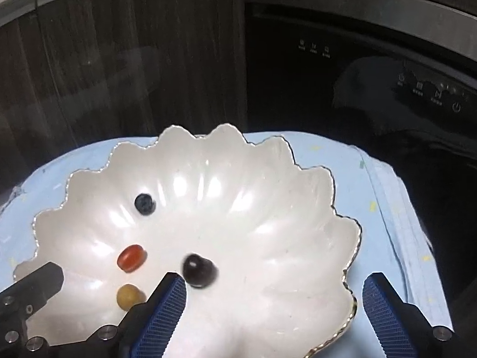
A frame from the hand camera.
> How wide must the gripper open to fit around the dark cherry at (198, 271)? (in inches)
1.2
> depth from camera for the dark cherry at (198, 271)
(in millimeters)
219
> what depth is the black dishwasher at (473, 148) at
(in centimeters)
27.2
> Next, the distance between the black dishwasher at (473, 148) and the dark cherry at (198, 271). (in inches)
13.1
